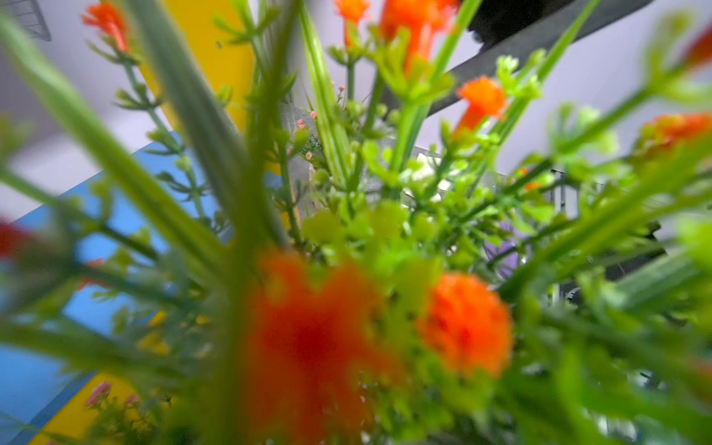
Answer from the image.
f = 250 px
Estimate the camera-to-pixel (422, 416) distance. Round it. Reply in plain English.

From the lens, pixel (422, 416) is about 6 cm away.

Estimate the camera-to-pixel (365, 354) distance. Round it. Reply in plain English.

From the lens, pixel (365, 354) is about 5 cm away.

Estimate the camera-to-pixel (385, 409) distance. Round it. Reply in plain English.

From the lens, pixel (385, 409) is about 6 cm away.

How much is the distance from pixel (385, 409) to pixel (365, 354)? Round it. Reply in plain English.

Taking depth into account, pixel (385, 409) and pixel (365, 354) are 2 cm apart.

